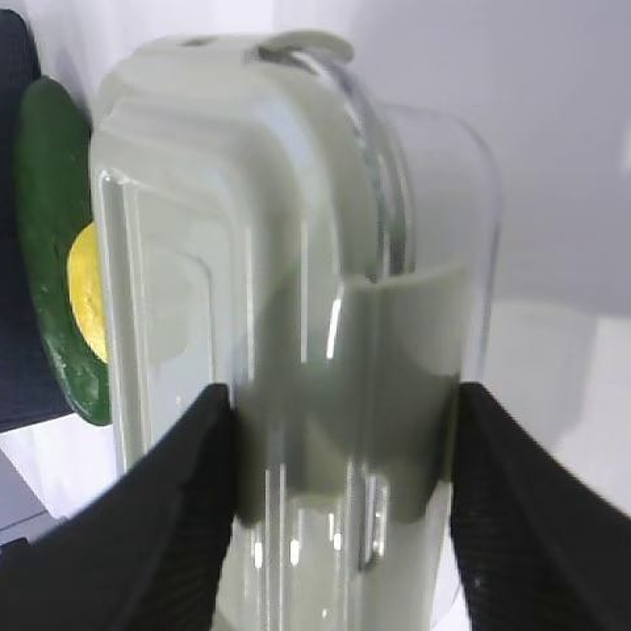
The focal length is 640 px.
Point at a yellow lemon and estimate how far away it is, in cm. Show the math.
Pixel: (83, 262)
Edges: (80, 232), (90, 348)
Size in pixels = sqrt((90 - 80)**2 + (348 - 232)**2) = 116 px
Real size ~ 4.6 cm
Distance = focal length * real size / size in pixels = 640 * 4.6 / 116 = 25.4 cm
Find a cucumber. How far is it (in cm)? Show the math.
Pixel: (53, 130)
Edges: (47, 77), (70, 404)
Size in pixels = sqrt((70 - 47)**2 + (404 - 77)**2) = 328 px
Real size ~ 16.5 cm
Distance = focal length * real size / size in pixels = 640 * 16.5 / 328 = 32.2 cm
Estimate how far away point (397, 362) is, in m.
0.10
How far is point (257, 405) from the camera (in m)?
0.10
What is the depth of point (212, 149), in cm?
10.1
